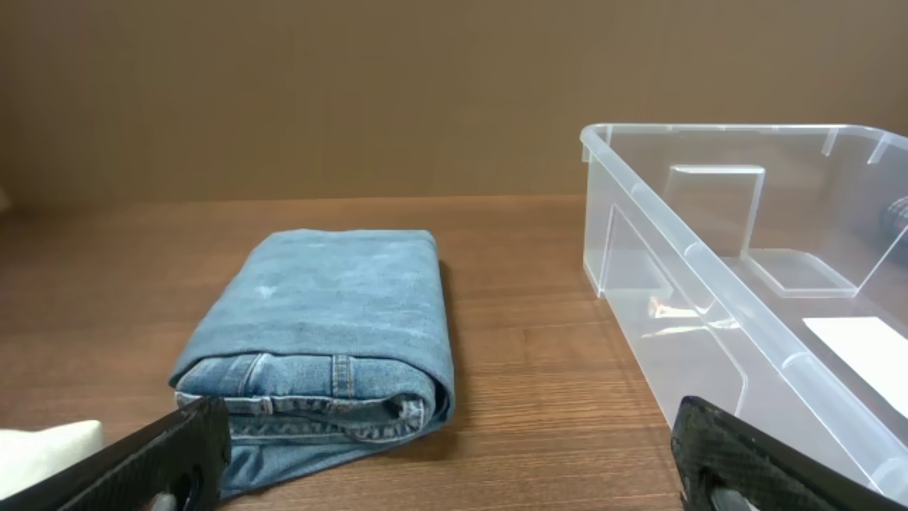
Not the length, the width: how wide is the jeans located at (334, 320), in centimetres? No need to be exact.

I'd put it at 18 cm.

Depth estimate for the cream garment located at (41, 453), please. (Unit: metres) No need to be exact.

It's about 0.22 m away.

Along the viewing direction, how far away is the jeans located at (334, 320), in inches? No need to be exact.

About 12 in from the camera.

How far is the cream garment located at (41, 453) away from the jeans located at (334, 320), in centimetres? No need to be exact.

Roughly 16 cm in a straight line.

